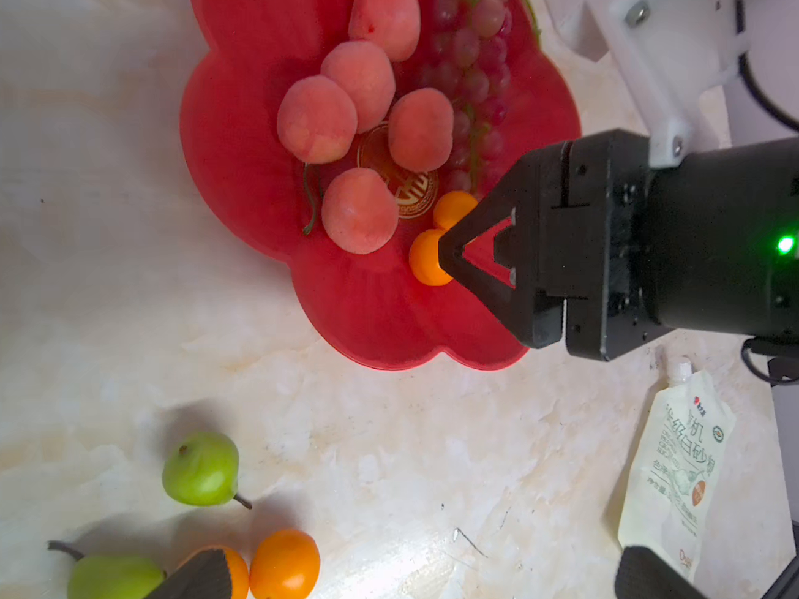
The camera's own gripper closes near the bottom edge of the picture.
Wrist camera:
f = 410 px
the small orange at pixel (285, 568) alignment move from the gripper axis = left: 0.060 meters, down: 0.086 meters
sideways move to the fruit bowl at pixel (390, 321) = left: 0.013 meters
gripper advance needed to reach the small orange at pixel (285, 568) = 0.065 meters
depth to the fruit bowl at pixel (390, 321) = 0.228 meters
